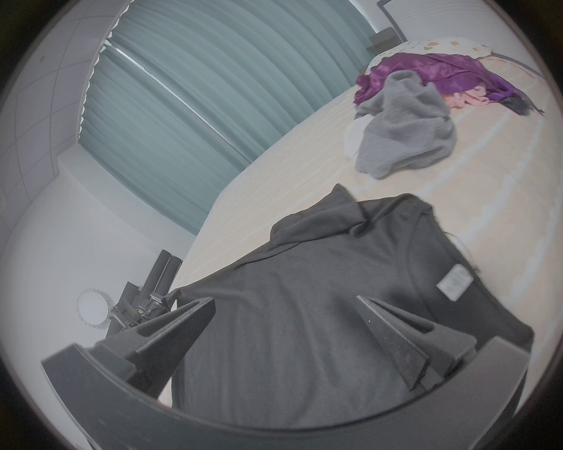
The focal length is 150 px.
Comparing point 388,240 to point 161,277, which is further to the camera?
point 161,277

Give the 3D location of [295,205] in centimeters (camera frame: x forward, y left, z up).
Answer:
(32.9, -3.1, 4.2)

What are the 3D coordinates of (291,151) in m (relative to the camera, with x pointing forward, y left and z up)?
(0.625, -0.044, 0.322)

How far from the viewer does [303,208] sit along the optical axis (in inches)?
11.80

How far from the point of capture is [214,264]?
1.481ft

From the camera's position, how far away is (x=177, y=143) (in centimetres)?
129.7

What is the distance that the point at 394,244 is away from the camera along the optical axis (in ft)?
0.460

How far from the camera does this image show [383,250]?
147mm

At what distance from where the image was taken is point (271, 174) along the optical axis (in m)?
0.598

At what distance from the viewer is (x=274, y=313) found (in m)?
0.197

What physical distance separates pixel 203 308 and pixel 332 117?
2.511 ft

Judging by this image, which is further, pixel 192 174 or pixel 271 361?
pixel 192 174

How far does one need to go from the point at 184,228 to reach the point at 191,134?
5.126 ft

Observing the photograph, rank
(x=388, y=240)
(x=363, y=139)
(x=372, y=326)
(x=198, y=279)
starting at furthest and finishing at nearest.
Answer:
(x=198, y=279) > (x=363, y=139) > (x=388, y=240) > (x=372, y=326)

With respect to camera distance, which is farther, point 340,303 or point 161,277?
point 161,277

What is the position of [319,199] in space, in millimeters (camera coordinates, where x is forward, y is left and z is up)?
(283, -73, 49)

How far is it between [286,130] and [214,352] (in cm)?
150.5

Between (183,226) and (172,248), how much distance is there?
0.407m

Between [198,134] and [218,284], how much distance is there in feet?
5.042

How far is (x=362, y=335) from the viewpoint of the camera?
115 mm

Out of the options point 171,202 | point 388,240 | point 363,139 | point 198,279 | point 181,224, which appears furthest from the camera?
point 181,224

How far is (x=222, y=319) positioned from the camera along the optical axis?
26.0 cm

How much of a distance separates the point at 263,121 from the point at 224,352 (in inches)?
59.32
